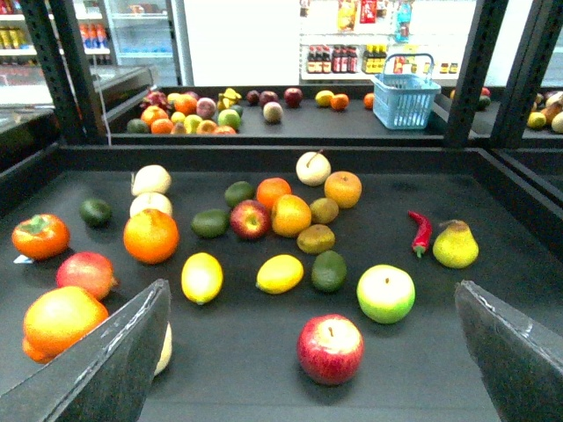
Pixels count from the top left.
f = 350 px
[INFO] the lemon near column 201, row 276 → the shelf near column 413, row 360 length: 13.7 inches
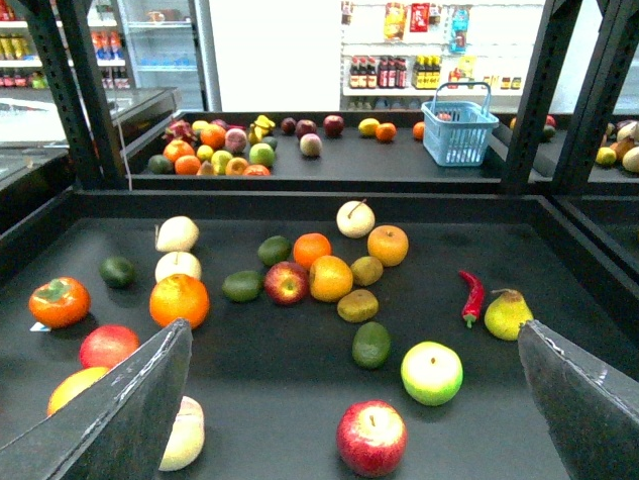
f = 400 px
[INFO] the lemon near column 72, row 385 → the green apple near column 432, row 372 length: 17.8 inches
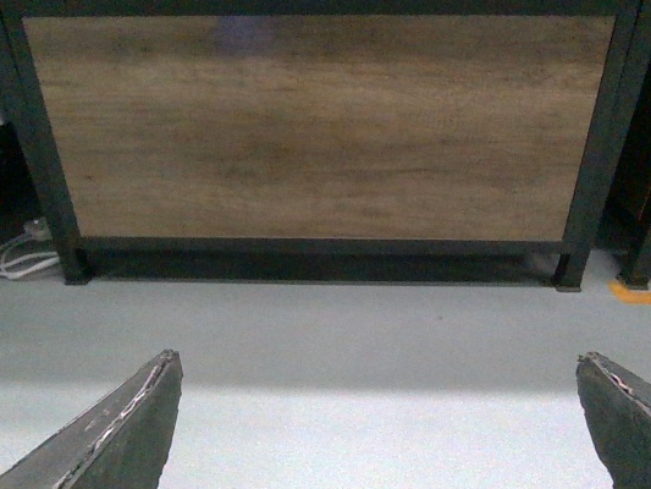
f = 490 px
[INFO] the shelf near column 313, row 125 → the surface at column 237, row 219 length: 9.6 inches
